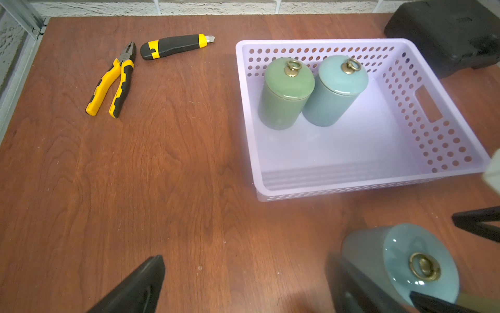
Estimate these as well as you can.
Which of the gripper's sides, right or left, faces the grey-green tea canister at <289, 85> from the wrist camera's view?
A. left B. right
B
A gripper heading camera-right to come level with the grey-green tea canister halts here. Which error is this, stopped short or overshot?
A. overshot B. stopped short
B
If the image were cropped to keep only x >= width / 2, would the part of the basket at <384, 147> be cut out?
A. no B. yes
A
